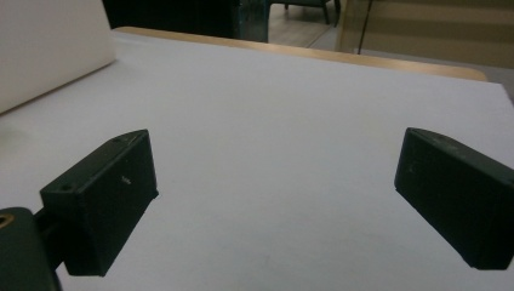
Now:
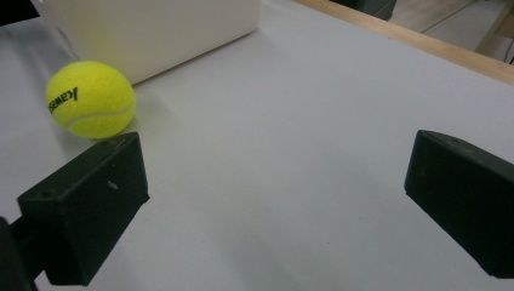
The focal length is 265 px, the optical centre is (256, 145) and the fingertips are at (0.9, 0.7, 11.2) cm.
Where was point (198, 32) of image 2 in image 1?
[48, 65]
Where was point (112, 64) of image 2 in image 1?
out of view
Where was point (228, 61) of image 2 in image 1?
[89, 87]
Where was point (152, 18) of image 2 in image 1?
out of view
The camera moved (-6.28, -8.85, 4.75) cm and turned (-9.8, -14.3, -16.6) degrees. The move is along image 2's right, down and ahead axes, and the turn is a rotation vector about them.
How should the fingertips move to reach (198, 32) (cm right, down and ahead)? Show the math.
In image 1: (48, 65)
Lens distortion: small
Without the rotation = (48, 65) rotated by (9.8, 14.3, 16.6) degrees = (161, -17)
Parallax in y = -17 - 32 = -49 px
Pixels from centre = -17 - 145 = -162 px
Depth = (focal length * move down - pixels from centre * move ahead) / parallax = (265 * (-8.85) - (-162) * 4.75) / (-49) = (-2345.25 - (-769.5)) / (-49) = -1575.75 / (-49) = 32.2 cm
Right of the camera ≈ -7.1 cm
Down from the camera ≈ -13.9 cm
From the fingertips = (right, down, depth) - fingertips = (-7.1, -13.9, 32.2) - (0.9, 0.7, 11.2) = (-8.0, -14.6, 21.0) cm
Between the fingers? no
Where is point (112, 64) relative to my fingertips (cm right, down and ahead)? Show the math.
In image 1: out of view, so can't triangulate
Depth by eye ≈ 26.6 cm
Right of the camera ≈ -14.7 cm
Down from the camera ≈ -8.2 cm
From the fingertips = (right, down, depth) - fingertips = (-14.7, -8.2, 26.6) - (0.9, 0.7, 11.2) = (-15.6, -8.9, 15.4) cm
Between the fingers? no
